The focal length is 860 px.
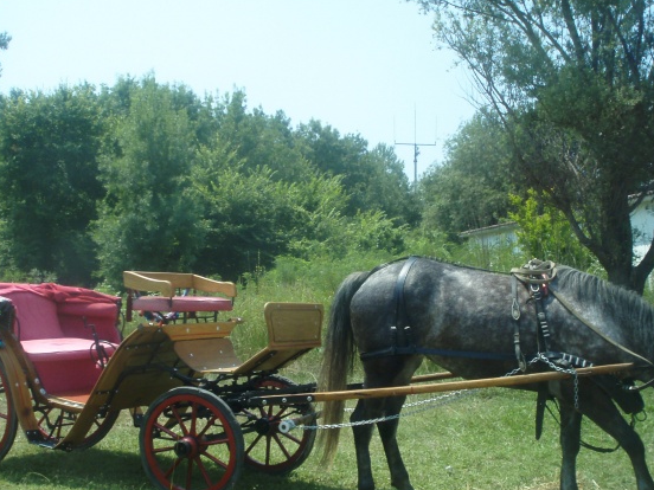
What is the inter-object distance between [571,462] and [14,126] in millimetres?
24901

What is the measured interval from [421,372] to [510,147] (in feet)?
14.4

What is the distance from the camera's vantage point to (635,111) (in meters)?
12.4

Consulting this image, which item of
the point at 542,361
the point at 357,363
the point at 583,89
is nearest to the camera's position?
the point at 542,361

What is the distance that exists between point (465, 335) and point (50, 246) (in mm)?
24239

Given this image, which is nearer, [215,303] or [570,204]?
[215,303]

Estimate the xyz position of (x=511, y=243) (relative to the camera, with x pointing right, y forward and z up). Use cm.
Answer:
(347, 1634, 3)

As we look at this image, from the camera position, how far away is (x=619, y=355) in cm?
539

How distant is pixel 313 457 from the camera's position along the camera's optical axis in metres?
7.46

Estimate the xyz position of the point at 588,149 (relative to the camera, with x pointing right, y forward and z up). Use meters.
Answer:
(3.85, 12.85, 1.40)

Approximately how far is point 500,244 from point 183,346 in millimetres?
10737

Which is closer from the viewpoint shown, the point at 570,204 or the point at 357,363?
the point at 357,363

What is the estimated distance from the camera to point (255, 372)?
264 inches

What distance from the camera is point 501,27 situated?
542 inches

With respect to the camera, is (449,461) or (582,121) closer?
(449,461)

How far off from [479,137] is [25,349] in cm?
2983

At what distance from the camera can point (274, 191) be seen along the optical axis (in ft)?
89.8

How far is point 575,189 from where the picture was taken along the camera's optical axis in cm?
1345

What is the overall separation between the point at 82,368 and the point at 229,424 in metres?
2.02

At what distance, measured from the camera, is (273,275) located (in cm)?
1715

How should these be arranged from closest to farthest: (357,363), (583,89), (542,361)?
1. (542,361)
2. (357,363)
3. (583,89)

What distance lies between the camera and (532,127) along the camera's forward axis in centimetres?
1347

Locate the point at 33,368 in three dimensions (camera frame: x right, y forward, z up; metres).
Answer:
(-2.26, 6.61, -0.96)
